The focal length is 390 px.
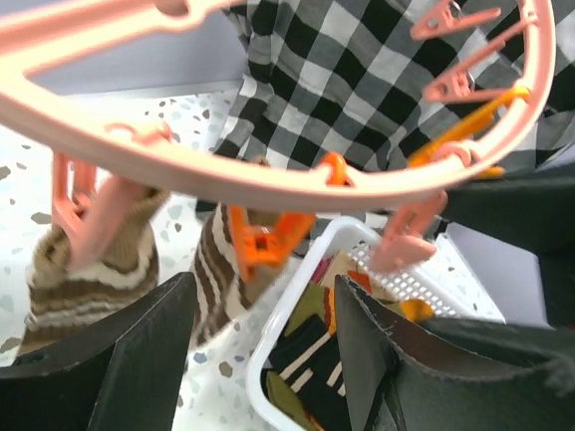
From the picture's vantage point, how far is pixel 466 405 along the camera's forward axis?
0.155ft

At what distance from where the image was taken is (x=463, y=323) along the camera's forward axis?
134mm

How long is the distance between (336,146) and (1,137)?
0.444 meters

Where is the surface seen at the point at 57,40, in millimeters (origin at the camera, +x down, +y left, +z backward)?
(-47, 61, -102)

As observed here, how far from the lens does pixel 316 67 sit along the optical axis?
520 mm

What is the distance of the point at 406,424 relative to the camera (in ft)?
0.213

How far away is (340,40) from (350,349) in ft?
1.507

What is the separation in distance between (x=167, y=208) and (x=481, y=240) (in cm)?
57.3

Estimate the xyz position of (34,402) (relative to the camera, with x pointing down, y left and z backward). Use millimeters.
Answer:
(25, 33, -50)

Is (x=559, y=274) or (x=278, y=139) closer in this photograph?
(x=559, y=274)

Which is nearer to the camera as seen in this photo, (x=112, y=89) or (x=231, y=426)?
(x=231, y=426)

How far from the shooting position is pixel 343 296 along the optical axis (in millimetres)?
125

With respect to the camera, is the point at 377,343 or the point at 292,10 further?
the point at 292,10

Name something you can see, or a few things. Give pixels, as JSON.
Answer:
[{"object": "ring", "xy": [305, 184]}]

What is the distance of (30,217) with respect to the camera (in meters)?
0.427

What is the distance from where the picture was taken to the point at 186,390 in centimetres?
41.4

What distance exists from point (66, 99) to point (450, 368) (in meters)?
0.587

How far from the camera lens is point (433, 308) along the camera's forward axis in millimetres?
523
